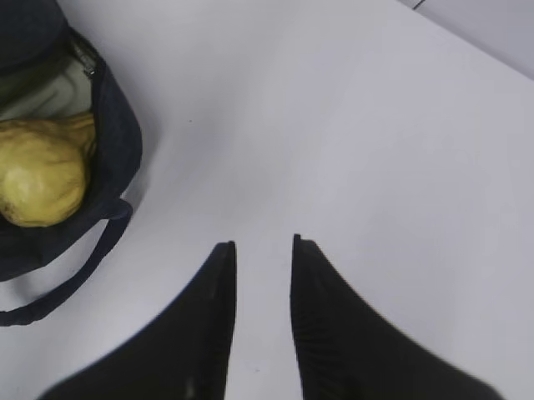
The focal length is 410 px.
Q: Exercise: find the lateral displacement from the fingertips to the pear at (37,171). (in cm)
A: Left 13.2 centimetres.
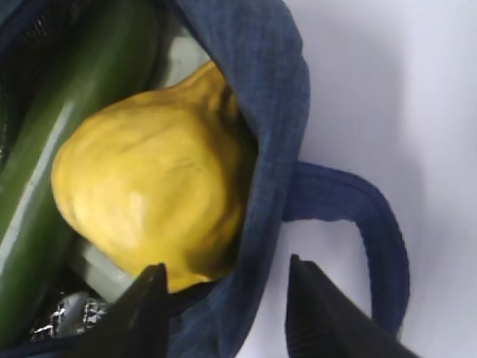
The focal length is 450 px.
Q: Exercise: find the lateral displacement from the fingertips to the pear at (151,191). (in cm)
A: Left 2.1 centimetres.
